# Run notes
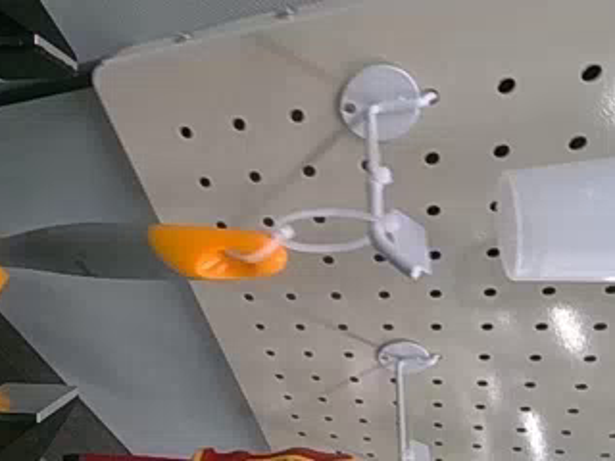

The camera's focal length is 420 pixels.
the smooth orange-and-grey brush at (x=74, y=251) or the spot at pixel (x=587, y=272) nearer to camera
the spot at pixel (x=587, y=272)

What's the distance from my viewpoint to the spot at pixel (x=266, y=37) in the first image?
17.3 centimetres

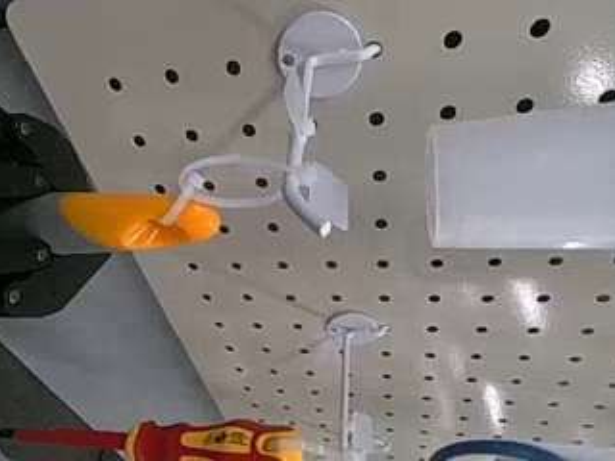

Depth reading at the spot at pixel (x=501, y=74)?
16.5 centimetres

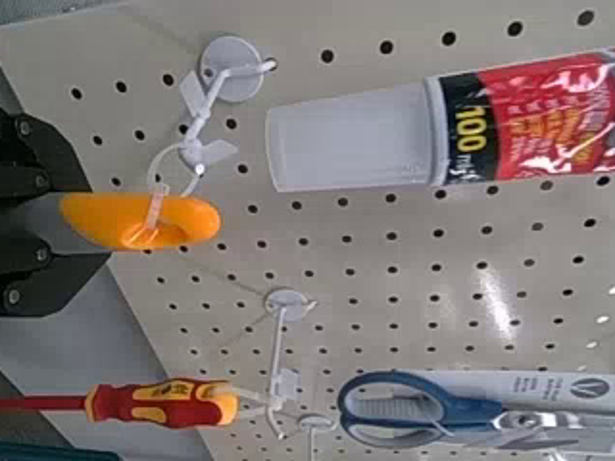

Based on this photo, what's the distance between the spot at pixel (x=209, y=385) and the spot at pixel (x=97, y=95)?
18.5 centimetres

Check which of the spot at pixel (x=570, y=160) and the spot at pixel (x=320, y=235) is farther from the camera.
the spot at pixel (x=320, y=235)

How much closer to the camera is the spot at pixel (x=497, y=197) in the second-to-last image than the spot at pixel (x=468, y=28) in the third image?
11.3 centimetres

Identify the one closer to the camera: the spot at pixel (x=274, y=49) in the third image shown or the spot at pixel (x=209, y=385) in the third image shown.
the spot at pixel (x=274, y=49) in the third image shown

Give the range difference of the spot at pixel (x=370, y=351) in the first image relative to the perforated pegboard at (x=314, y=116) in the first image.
9.4 centimetres

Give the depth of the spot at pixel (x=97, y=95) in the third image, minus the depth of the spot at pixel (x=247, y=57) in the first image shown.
5.2 centimetres

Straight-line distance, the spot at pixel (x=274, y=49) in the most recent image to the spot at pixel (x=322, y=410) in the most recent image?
33.0 centimetres

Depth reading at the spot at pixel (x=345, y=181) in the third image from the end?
20.9 centimetres

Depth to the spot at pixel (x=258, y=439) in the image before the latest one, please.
21.5 centimetres

